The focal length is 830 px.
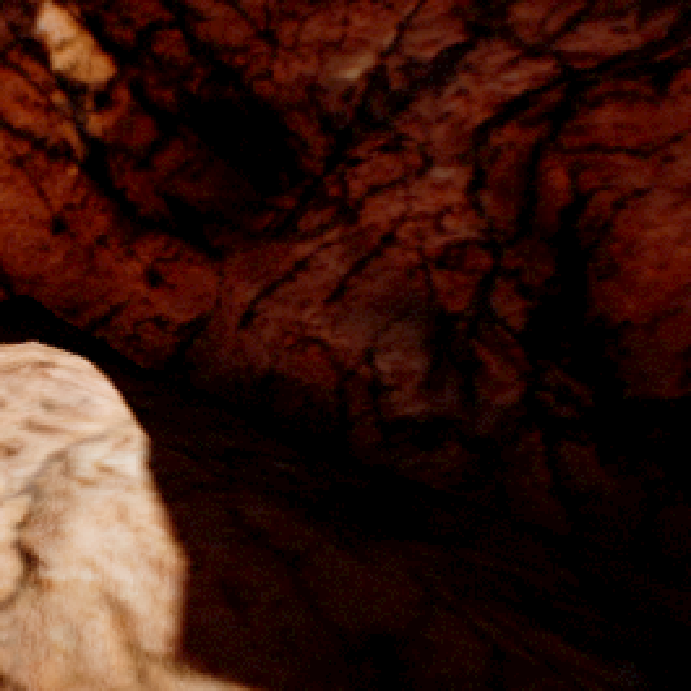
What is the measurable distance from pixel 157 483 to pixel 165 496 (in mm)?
154

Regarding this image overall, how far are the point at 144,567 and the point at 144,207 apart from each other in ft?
16.4

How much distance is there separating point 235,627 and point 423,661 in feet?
3.49

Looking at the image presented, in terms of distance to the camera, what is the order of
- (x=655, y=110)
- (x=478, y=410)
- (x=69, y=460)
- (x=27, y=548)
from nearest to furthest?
(x=27, y=548)
(x=69, y=460)
(x=478, y=410)
(x=655, y=110)

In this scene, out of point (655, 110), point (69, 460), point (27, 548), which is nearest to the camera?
point (27, 548)

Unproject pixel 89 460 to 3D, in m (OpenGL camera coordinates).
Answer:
(-1.84, -0.83, -5.73)

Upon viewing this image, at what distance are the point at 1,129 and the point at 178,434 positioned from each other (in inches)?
154

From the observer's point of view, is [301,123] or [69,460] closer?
[69,460]

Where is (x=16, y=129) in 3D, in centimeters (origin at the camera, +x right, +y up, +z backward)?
(-329, 217, -804)

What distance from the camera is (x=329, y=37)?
8.87m

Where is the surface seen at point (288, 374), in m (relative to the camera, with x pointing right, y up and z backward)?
(-0.60, -0.30, -8.22)

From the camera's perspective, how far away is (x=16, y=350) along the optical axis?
773cm

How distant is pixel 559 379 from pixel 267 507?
12.4ft

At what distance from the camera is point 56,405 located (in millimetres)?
6289

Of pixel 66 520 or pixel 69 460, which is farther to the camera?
pixel 69 460

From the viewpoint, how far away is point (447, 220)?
8.41 metres

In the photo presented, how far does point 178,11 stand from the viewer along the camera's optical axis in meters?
8.77

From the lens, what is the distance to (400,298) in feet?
27.2

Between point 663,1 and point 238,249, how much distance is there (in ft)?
14.5

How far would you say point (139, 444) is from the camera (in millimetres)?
5963

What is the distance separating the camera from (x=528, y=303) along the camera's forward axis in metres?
8.47

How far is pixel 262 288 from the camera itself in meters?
8.46
